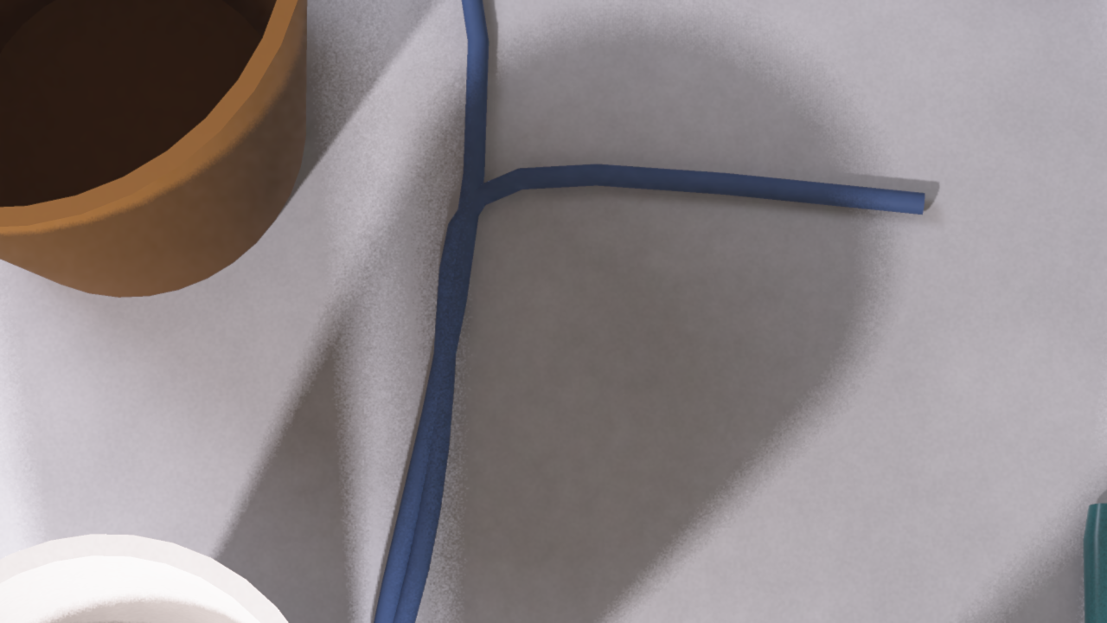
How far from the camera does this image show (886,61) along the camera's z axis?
0.486 meters

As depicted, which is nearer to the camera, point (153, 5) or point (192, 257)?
point (192, 257)

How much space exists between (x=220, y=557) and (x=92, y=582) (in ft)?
0.313

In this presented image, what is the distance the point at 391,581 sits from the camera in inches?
18.23

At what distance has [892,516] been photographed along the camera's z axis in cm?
46.6

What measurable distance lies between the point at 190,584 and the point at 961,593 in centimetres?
15.4

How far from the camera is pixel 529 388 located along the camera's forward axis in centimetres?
47.4

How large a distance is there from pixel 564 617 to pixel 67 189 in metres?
0.120

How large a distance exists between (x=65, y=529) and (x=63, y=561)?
0.368 ft

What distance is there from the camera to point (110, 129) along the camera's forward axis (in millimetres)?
486

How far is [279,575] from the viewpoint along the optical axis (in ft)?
1.537

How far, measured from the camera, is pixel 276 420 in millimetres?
475

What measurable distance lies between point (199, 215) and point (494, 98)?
80 mm

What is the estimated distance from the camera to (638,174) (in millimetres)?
479

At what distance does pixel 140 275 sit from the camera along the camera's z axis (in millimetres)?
455

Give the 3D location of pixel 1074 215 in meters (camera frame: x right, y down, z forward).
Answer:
(0.094, -0.017, 0.477)

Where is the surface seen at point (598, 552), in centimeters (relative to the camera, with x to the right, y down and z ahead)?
(0.8, 4.3, 46.7)

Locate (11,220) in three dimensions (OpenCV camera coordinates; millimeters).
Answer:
(-79, -13, 386)

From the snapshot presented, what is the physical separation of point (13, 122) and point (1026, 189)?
0.609 feet
